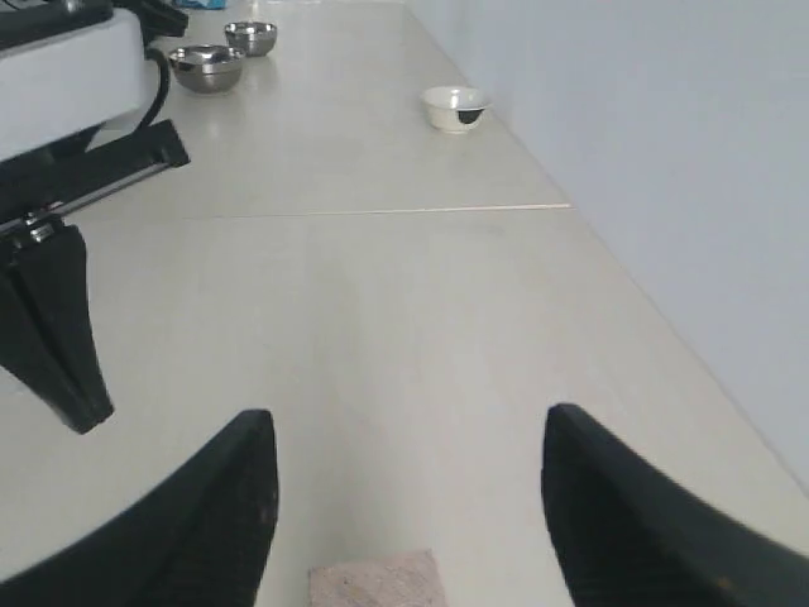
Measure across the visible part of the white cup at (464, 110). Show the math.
True span ~ 10.7 cm
Endpoints: (426, 110), (486, 110)
Apparent span = 486 - 426 = 60 px
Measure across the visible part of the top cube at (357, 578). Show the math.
True span ~ 4.0 cm
Endpoints: (309, 578), (440, 578)
Apparent span = 440 - 309 = 131 px
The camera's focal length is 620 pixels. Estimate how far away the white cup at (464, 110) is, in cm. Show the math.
Distance from the camera = focal length * true span / apparent span = 620 * 10.7 / 60 = 110.6 cm
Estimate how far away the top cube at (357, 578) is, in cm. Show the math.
Distance from the camera = focal length * true span / apparent span = 620 * 4.0 / 131 = 18.9 cm
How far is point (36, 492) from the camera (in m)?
0.47
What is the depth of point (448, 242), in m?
0.80
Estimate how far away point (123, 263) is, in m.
0.72
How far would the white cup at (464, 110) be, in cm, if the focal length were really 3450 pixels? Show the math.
Distance from the camera = focal length * true span / apparent span = 3450 * 10.7 / 60 = 615.2 cm
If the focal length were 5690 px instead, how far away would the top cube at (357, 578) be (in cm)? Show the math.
Distance from the camera = focal length * true span / apparent span = 5690 * 4.0 / 131 = 173.7 cm
